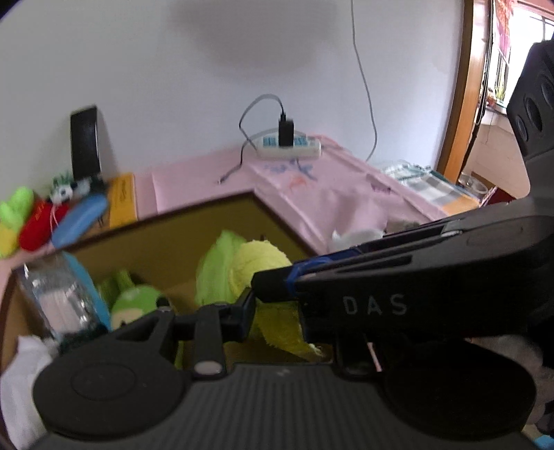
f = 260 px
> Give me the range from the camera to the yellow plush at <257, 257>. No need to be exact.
Around 0.16 m.
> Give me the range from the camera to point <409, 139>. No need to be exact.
Around 1.08 m.
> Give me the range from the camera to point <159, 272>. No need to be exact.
Around 0.28 m.
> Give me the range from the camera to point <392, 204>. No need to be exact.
Around 0.49 m.
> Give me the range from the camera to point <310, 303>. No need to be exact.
Around 0.08 m.
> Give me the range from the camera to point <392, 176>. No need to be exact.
Around 0.88 m.
